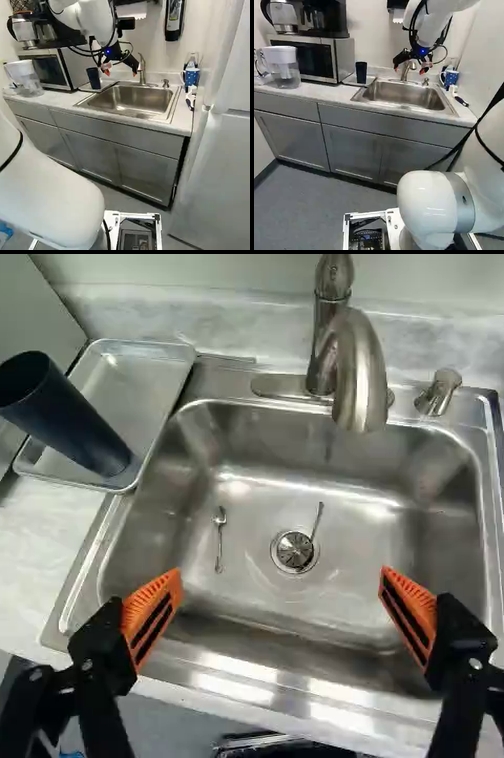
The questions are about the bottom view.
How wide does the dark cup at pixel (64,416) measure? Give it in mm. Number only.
76
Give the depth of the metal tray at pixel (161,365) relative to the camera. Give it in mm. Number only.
504
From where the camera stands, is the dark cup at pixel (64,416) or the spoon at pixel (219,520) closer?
dark cup
